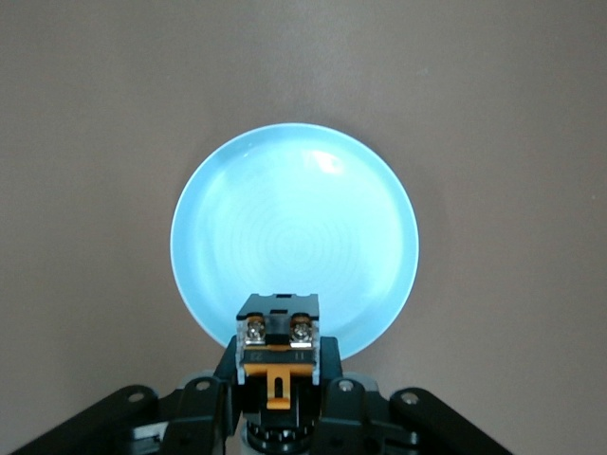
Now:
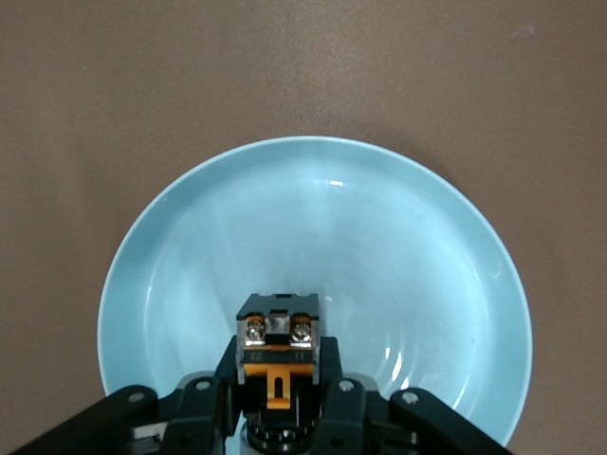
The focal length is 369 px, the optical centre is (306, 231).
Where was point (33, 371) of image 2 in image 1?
[120, 263]
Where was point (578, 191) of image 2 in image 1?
[452, 164]
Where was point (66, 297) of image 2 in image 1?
[145, 217]
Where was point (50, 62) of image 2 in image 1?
[147, 73]
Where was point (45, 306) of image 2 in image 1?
[131, 222]
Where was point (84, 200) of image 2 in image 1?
[161, 157]
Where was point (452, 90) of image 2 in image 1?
[383, 102]
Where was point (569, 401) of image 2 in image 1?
[447, 290]
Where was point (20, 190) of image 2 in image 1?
[121, 149]
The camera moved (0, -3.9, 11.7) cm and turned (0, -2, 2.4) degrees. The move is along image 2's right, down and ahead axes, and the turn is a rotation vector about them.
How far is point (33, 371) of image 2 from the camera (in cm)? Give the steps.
Same point in image 1: (120, 263)
Lens distortion: small
Without the rotation = (120, 263) rotated by (0, 2, -2.4) degrees = (137, 270)
Parallax in x = 137 - 33 = 104 px
Pixels from centre = 137 - 306 = -169 px
Depth = (focal length · move right - pixels from centre · move ahead) / parallax = (369 · 0 - (-169) · 11.7) / 104 = (0 - (-1977.3)) / 104 = 1977.3 / 104 = 19.0 cm
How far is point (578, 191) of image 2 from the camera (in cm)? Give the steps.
Same point in image 1: (452, 164)
Lens distortion: small
Without the rotation = (452, 164) rotated by (0, 2, -2.4) degrees = (464, 157)
Parallax in x = 464 - 578 = -114 px
Pixels from centre = 464 - 306 = 158 px
Depth = (focal length · move right - pixels from centre · move ahead) / parallax = (369 · 0 - 158 · 11.7) / (-114) = (0 - 1848.6) / (-114) = -1848.6 / (-114) = 16.2 cm
